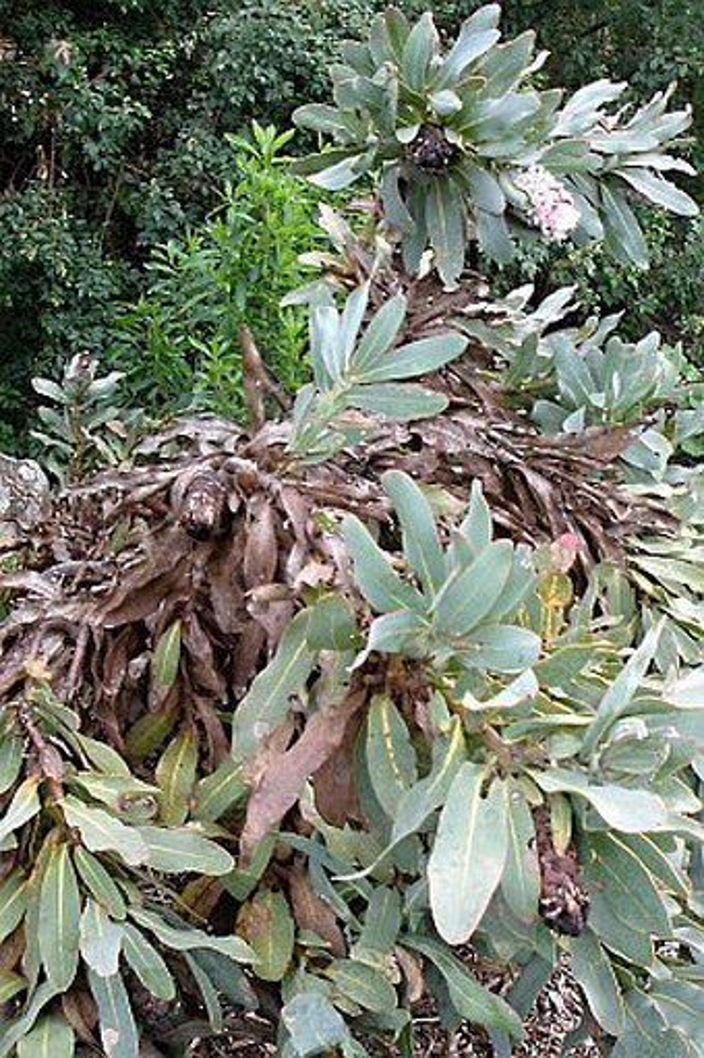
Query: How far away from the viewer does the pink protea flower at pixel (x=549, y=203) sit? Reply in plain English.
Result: Seen from the camera, the pink protea flower at pixel (x=549, y=203) lies at a depth of 7.4 ft.
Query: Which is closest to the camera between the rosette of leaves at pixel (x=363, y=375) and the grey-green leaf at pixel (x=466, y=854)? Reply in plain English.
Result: Of the rosette of leaves at pixel (x=363, y=375) and the grey-green leaf at pixel (x=466, y=854), the lower depth value goes to the grey-green leaf.
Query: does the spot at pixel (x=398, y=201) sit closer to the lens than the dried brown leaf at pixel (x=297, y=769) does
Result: No
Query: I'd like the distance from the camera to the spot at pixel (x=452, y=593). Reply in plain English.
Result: The image puts the spot at pixel (x=452, y=593) at a depth of 5.0 ft.
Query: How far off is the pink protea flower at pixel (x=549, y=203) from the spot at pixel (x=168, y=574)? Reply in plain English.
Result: The real-world distance between the spot at pixel (x=168, y=574) and the pink protea flower at pixel (x=549, y=203) is approximately 2.4 ft.
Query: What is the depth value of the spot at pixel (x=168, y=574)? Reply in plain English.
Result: The image puts the spot at pixel (x=168, y=574) at a depth of 6.0 ft.
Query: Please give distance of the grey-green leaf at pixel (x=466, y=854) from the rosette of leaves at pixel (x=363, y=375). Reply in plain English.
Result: Taking depth into account, the grey-green leaf at pixel (x=466, y=854) and the rosette of leaves at pixel (x=363, y=375) are 1.5 ft apart.
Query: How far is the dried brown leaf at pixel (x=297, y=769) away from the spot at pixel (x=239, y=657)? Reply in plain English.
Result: Taking depth into account, the dried brown leaf at pixel (x=297, y=769) and the spot at pixel (x=239, y=657) are 0.7 ft apart.
